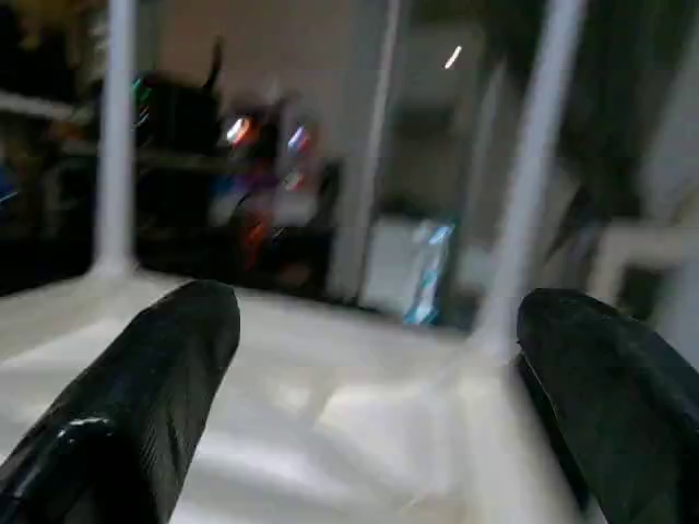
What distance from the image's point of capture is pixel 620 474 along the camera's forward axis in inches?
2.77

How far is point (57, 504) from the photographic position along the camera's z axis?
4.9cm

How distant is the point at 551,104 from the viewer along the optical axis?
1.642 ft

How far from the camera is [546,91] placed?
1.642 ft

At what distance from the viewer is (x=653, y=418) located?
0.065 meters

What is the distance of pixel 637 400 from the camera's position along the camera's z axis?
68mm

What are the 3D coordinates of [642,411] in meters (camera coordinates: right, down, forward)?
(0.045, 0.022, 0.066)

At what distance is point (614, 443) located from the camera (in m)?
0.072

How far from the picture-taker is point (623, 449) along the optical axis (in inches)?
2.75

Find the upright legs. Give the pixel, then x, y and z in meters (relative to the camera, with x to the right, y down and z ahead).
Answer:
(535, 165), at (0.220, -0.122, 0.514)
